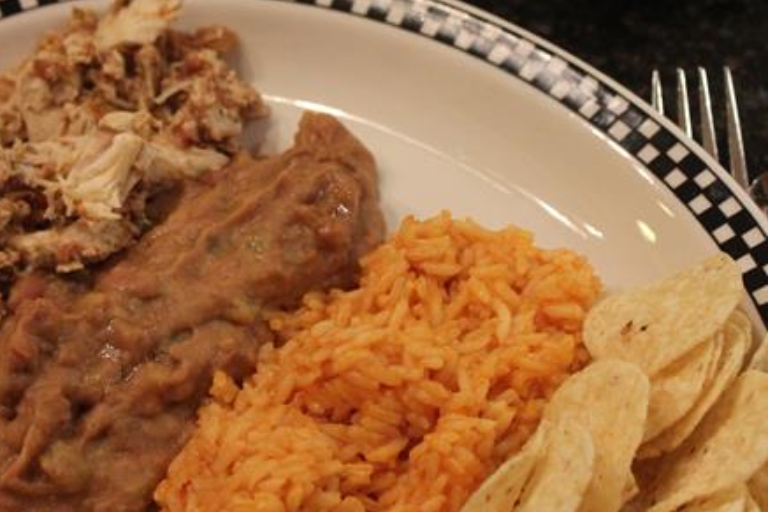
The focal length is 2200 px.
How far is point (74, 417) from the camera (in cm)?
58.2
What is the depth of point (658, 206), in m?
0.623
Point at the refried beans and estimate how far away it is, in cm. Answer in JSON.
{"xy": [150, 342], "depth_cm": 58.9}
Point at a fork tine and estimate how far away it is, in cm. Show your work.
Location: (735, 131)
Endpoints: (726, 67), (742, 185)
Apparent span = sqrt((742 - 726)^2 + (185 - 67)^2) = 119 px
Actual span: about 3.5 cm
Depth = focal length * actual span / apparent span = 2200 * 3.5 / 119 = 64.7 cm
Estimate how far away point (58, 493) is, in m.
0.570
